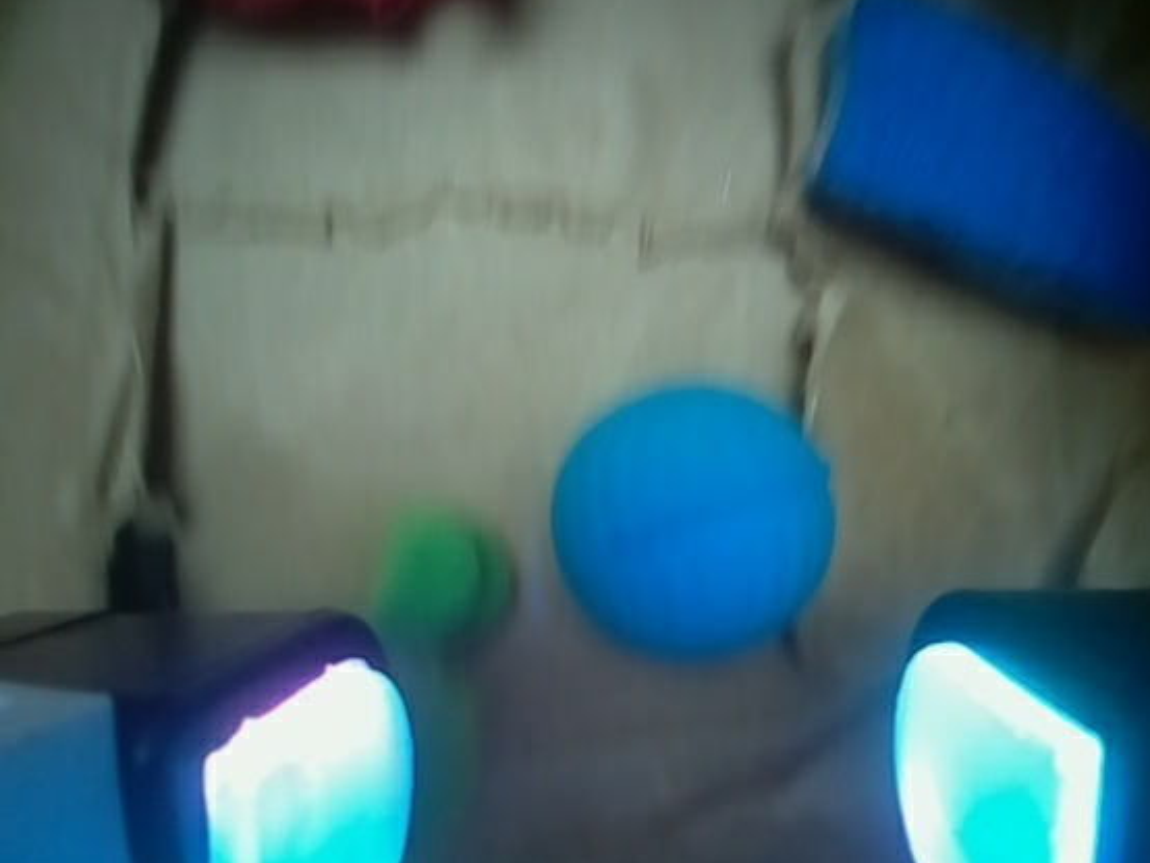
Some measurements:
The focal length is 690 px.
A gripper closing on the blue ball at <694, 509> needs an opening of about 1.5 in.
